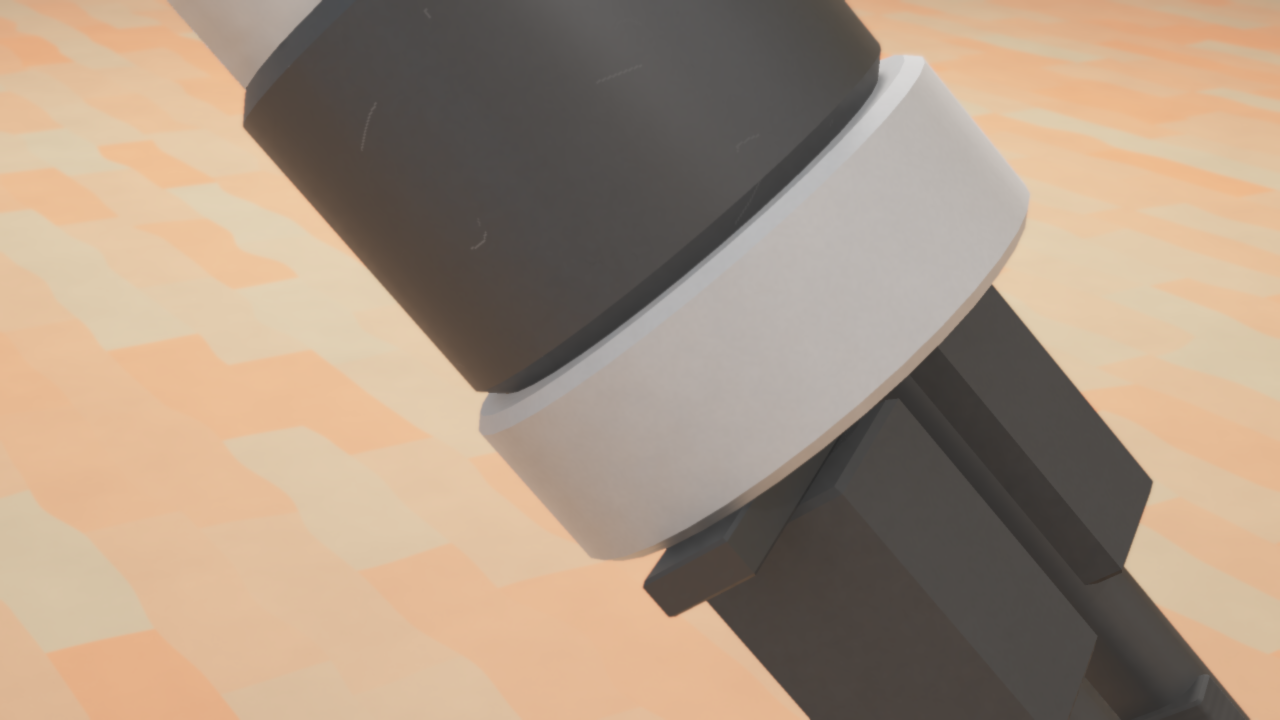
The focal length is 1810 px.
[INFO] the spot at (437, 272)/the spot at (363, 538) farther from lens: The spot at (363, 538).
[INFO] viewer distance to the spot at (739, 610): 0.236 m.
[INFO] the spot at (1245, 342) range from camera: 0.995 m.
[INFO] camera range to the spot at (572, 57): 0.206 m.
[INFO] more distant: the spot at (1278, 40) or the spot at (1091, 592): The spot at (1278, 40).
